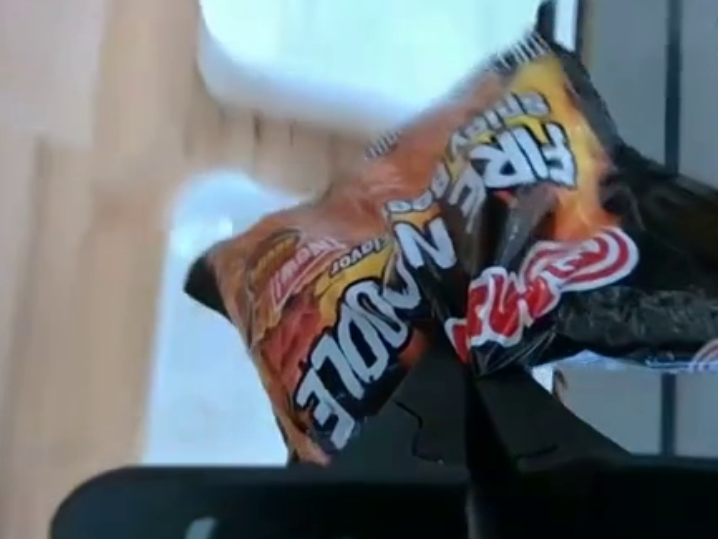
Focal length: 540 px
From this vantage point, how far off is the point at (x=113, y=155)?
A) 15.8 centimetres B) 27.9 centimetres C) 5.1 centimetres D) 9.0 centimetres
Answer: B
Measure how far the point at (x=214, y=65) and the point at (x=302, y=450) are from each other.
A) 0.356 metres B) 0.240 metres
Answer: B
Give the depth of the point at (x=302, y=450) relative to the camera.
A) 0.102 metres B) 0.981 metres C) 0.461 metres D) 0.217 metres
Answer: A
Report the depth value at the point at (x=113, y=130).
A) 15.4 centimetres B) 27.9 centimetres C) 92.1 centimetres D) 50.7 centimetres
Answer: B
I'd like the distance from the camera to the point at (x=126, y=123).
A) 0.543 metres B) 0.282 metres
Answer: B
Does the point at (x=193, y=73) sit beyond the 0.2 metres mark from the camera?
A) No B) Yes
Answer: B
